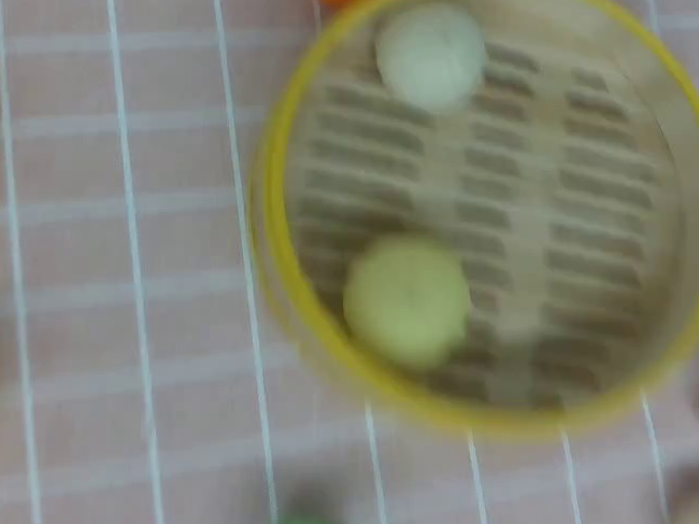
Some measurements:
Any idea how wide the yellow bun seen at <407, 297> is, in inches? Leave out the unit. 2.2
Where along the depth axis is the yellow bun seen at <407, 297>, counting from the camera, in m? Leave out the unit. 0.399
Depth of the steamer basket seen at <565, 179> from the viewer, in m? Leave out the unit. 0.468
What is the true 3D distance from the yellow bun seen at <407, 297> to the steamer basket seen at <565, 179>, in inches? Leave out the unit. 4.4
